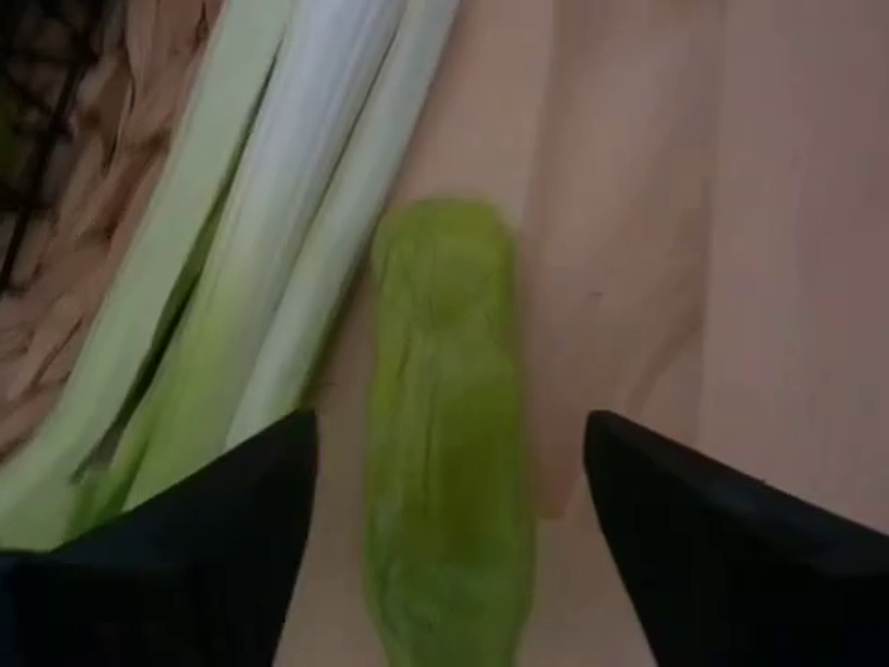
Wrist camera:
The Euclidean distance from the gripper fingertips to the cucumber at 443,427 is 4 centimeters.
